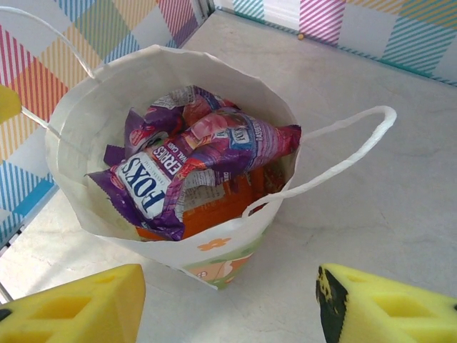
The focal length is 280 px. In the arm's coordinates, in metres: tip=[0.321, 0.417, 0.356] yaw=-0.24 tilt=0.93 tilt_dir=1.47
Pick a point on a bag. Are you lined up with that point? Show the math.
Bag: pixel (93, 121)
Going straight down, the gripper lands at: (272, 304)
Error right in the picture ≈ -0.169 m
Error up in the picture ≈ 0.175 m
Picture right, in the arm's axes = (cos(yaw), sin(yaw)) = (cos(-0.24), sin(-0.24)) = (0.971, -0.238)
Picture up, in the arm's axes = (-sin(yaw), cos(yaw)) = (0.238, 0.971)
Move = error right × picture right + error up × picture up = -0.169 × (0.971, -0.238) + 0.175 × (0.238, 0.971) = (-0.122, 0.210) m
Goal = tip + move = (0.321, 0.417) + (-0.122, 0.210) = (0.199, 0.627) m
Distance to move = √((-0.122)² + 0.210²) = 0.243 m
Lined up (within 0.02 m)? 0.243 ≥ 0.02, so no
